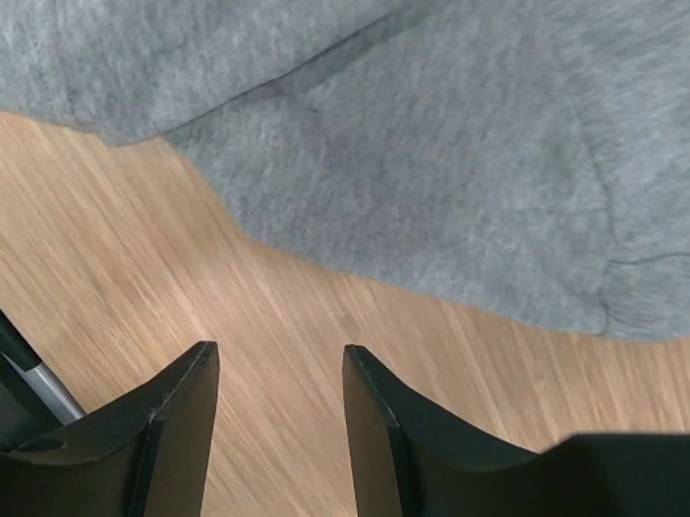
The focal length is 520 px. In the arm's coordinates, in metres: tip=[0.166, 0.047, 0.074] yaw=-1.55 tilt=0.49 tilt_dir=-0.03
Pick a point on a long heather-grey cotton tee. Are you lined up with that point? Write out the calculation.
Long heather-grey cotton tee: pixel (486, 143)
Where the gripper would land: (276, 279)
Offset right in the image ≈ 0.074 m
Offset up in the image ≈ 0.053 m
Image right, in the arm's axes = (cos(yaw), sin(yaw)) = (cos(-1.55), sin(-1.55)) = (0.021, -1.000)
Image up, in the arm's axes = (-sin(yaw), cos(yaw)) = (1.000, 0.021)
Move = offset right * image right + offset up * image up = 0.074 * (0.021, -1.000) + 0.053 * (1.000, 0.021) = (0.055, -0.073) m
New position = tip + move = (0.166, 0.047) + (0.055, -0.073) = (0.221, -0.026) m
Distance to move = sqrt(0.055^2 + (-0.073)^2) = 0.091 m
Lined up (within 0.02 m)? 0.091 >= 0.02, so no
